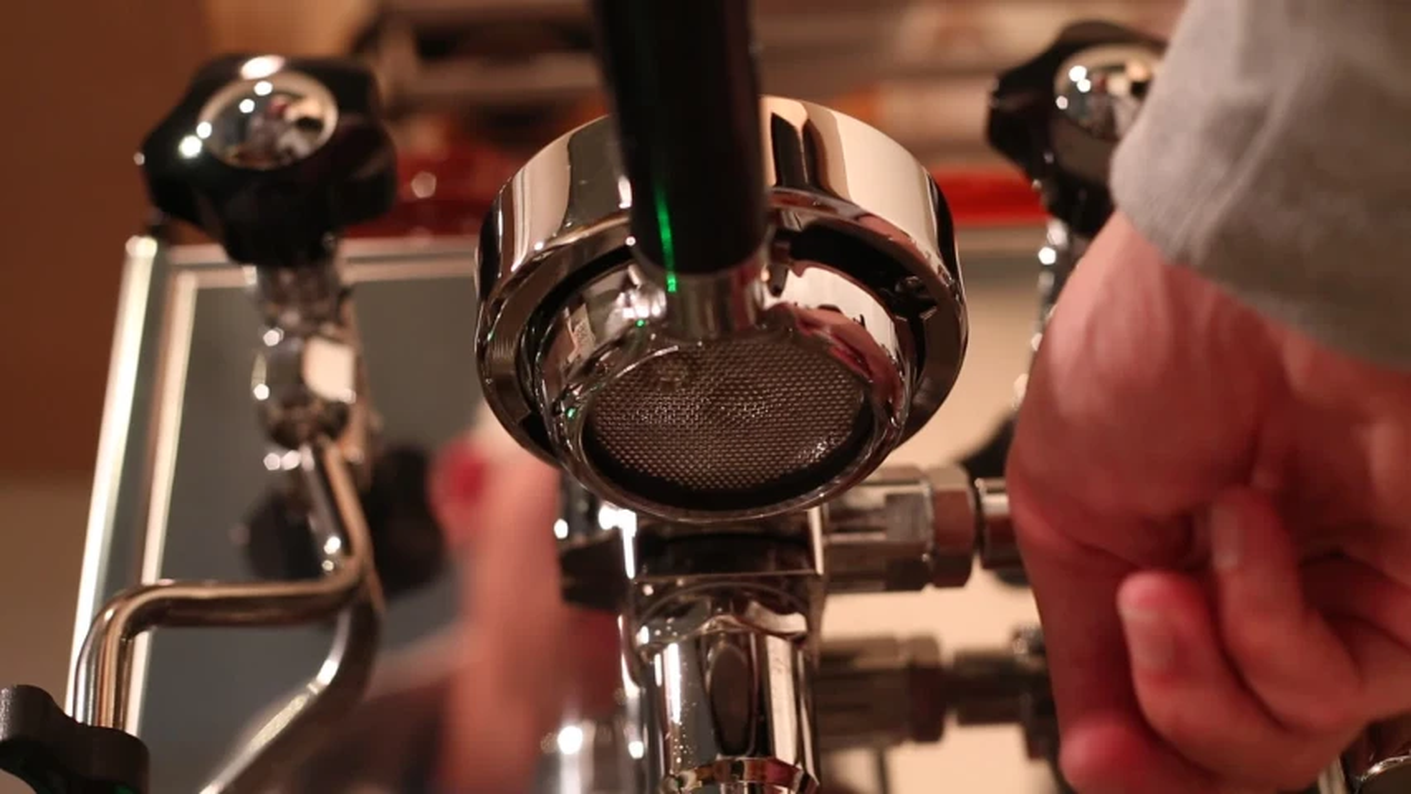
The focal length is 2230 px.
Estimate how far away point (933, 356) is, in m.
0.426
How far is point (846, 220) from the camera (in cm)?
39.6
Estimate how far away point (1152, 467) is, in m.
0.444
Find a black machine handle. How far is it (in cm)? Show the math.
Location: (273, 156)
Edge pixels: (144, 166), (392, 149)
Apparent span = sqrt((392 - 144)^2 + (166 - 149)^2) = 249 px
Actual span: about 5.4 cm
Distance from the camera = focal length * actual span / apparent span = 2230 * 5.4 / 249 = 48.4 cm
